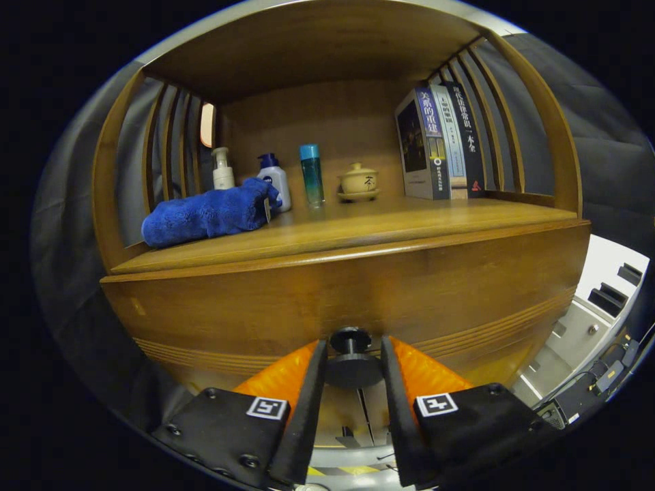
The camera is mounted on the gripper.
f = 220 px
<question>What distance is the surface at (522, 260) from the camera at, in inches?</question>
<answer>It's about 5.2 in away.</answer>
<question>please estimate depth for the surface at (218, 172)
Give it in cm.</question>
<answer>Estimated at 41.4 cm.</answer>
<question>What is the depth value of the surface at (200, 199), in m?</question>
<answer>Roughly 0.229 m from the viewpoint.</answer>
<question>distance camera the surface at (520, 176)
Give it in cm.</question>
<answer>I'd estimate 21.8 cm.</answer>
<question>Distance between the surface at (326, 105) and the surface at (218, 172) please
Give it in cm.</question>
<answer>About 30.7 cm apart.</answer>
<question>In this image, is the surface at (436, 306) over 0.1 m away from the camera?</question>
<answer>Yes</answer>
